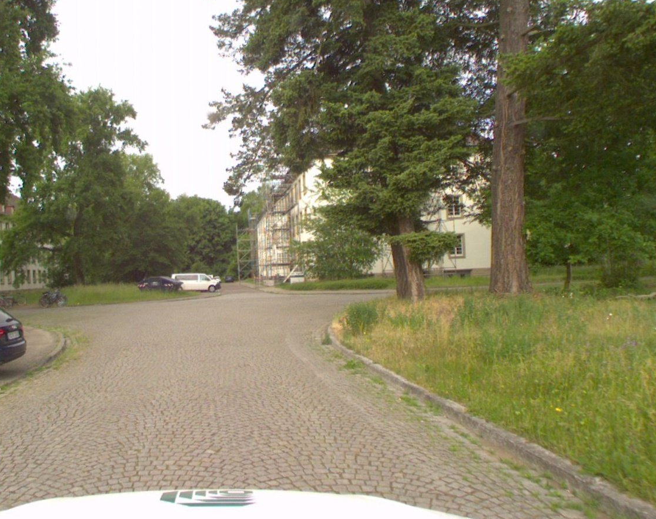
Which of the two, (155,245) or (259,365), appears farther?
(155,245)

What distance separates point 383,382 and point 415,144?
9.77 m

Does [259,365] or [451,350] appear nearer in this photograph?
[451,350]

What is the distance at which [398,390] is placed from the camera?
7988mm

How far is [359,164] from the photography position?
16993 mm

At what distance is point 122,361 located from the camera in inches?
420

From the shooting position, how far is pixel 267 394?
7.40 meters

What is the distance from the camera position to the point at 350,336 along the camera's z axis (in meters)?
12.3

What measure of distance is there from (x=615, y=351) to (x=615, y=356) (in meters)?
0.06

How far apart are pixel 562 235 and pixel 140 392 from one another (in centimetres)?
1337

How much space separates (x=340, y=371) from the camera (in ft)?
31.6

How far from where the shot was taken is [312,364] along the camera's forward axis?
10.2 m

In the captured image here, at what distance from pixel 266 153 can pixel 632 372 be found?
15.7 meters

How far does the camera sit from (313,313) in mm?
22072

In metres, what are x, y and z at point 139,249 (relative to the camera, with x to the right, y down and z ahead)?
(-24.51, -1.37, 70.24)

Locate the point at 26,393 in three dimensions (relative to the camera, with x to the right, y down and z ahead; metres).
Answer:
(-4.46, 1.97, 7.62)

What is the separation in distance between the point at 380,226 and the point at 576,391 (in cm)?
1313

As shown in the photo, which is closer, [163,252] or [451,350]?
[451,350]

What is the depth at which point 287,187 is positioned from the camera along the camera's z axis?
6935 cm

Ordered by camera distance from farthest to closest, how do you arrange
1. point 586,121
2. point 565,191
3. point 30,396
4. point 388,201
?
point 565,191 → point 388,201 → point 586,121 → point 30,396

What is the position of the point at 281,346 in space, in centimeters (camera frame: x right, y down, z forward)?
(-107, 186, 1239)

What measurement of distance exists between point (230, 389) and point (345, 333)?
5.10m

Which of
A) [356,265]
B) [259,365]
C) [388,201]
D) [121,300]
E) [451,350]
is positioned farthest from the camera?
[356,265]
